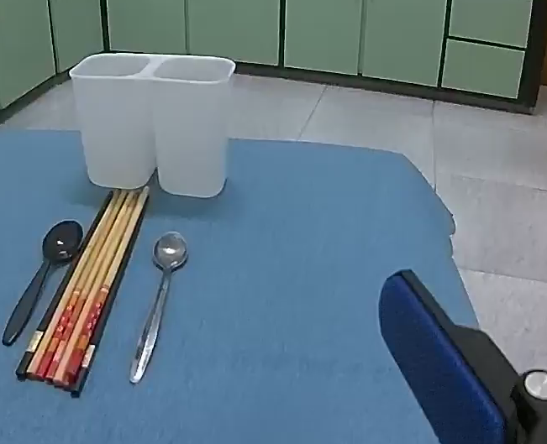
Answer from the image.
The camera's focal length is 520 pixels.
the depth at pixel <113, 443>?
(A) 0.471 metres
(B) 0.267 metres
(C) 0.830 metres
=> B
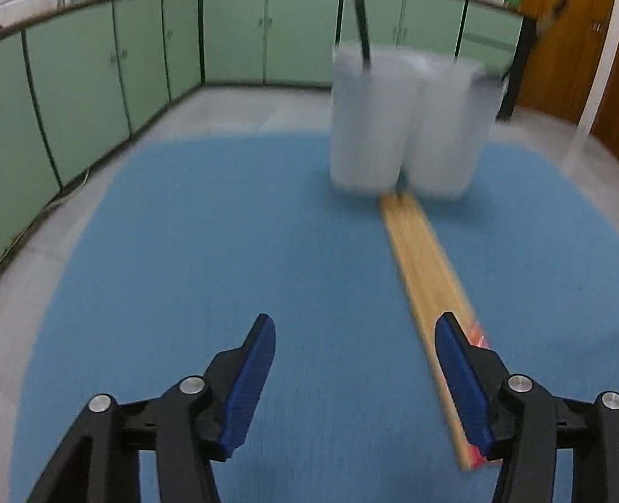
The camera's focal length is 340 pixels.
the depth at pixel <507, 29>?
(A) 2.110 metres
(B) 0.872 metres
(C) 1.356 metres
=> C
